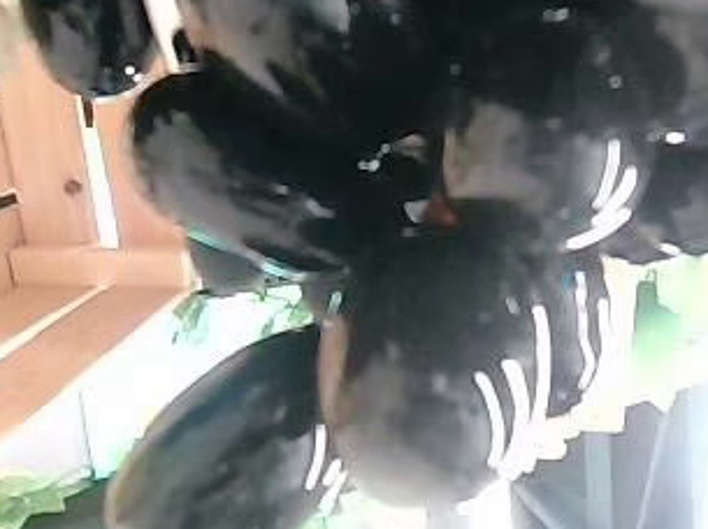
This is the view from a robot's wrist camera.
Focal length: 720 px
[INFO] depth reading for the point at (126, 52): 11 cm
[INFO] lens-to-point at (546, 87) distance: 7 cm
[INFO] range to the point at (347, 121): 8 cm
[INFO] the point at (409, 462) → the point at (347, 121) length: 4 cm
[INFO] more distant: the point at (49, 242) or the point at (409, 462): the point at (49, 242)
